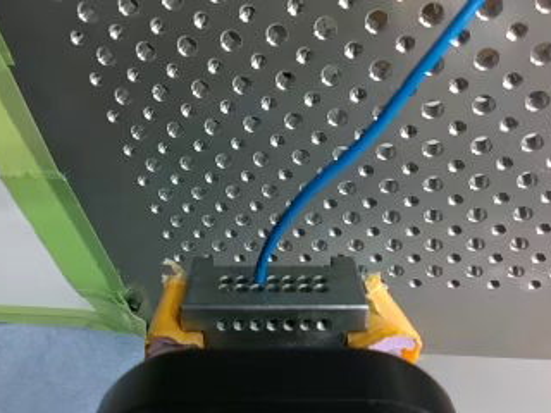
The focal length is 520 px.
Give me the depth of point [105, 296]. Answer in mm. 369 millimetres
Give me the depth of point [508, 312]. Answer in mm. 301 millimetres
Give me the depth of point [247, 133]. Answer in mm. 253 millimetres
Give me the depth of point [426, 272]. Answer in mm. 293 millimetres
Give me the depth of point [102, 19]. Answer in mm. 228 millimetres
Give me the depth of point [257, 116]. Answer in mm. 245 millimetres
